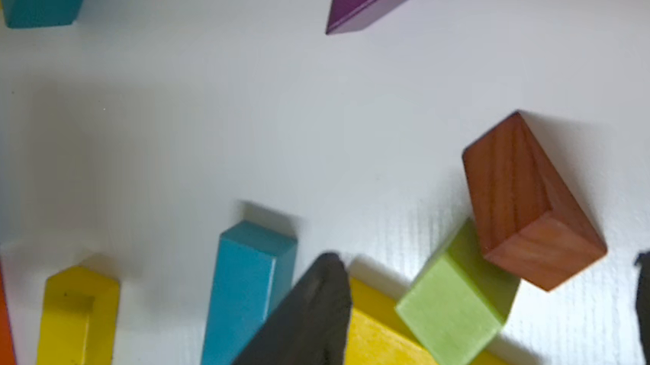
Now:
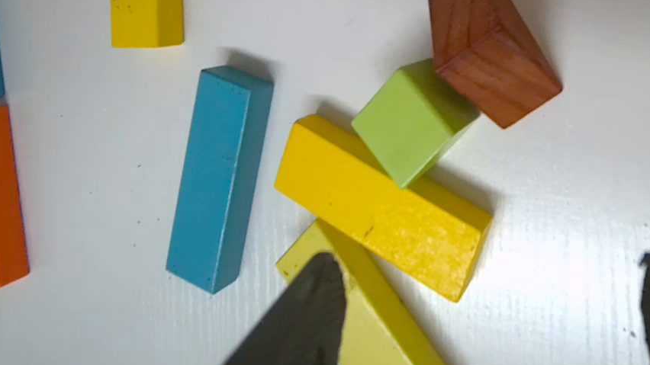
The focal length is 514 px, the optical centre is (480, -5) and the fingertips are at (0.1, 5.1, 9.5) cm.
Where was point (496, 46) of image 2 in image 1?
[545, 229]
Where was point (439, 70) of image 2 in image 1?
[487, 255]
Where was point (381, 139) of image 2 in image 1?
[429, 327]
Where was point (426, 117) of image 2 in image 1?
[474, 304]
